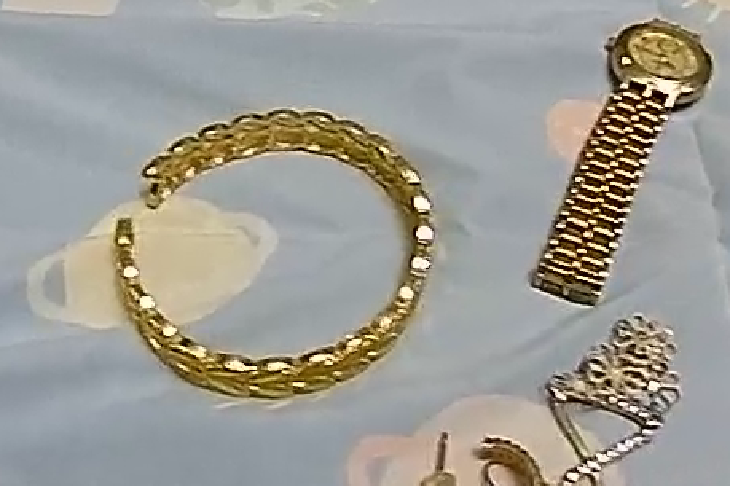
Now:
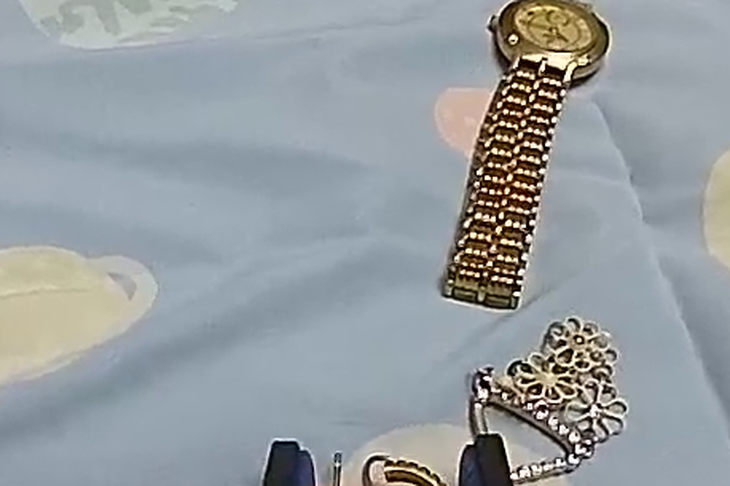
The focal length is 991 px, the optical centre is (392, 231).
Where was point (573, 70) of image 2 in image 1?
[675, 96]
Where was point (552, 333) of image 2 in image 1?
[619, 328]
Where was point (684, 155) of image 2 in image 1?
out of view
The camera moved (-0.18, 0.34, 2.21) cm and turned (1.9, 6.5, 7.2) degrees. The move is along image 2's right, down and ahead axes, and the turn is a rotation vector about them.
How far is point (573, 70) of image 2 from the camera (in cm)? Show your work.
Same point in image 1: (675, 96)
Lens distortion: too large to triangulate
Depth by eye ≈ 18.9 cm
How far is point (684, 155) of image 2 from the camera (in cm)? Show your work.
Same point in image 1: out of view, so can't triangulate
Depth by eye ≈ 18.0 cm
